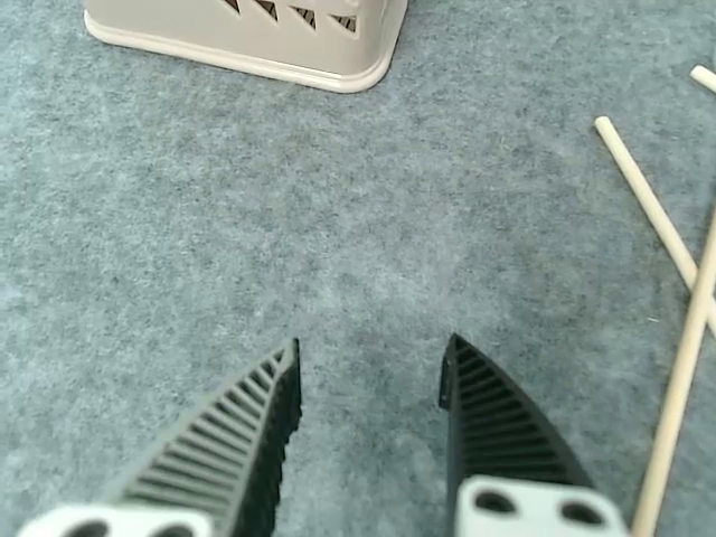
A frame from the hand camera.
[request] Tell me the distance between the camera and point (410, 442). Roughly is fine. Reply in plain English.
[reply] The depth at point (410, 442) is 173 mm.
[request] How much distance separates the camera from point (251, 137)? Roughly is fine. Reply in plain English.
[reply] Point (251, 137) sits 219 mm from the camera.
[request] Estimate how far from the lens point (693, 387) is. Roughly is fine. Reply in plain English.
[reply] In this image, the depth of point (693, 387) is roughly 177 mm.
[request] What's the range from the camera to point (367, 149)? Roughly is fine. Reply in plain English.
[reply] In this image, the depth of point (367, 149) is roughly 216 mm.
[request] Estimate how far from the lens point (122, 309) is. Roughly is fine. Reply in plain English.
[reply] The distance from the camera to point (122, 309) is 193 mm.
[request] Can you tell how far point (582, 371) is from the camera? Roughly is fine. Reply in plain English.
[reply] The z-distance from the camera to point (582, 371) is 180 mm.
